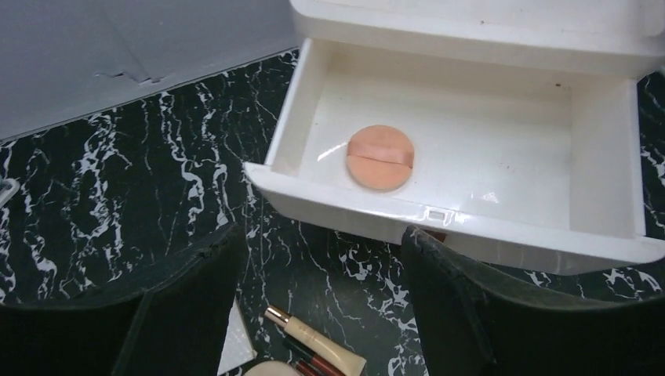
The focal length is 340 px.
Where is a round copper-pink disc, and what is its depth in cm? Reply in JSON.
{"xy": [379, 150], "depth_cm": 28.6}
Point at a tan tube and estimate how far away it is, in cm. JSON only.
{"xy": [347, 362], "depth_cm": 37.3}
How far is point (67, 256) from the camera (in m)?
0.45
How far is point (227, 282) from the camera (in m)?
0.13
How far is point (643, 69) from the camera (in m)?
0.22
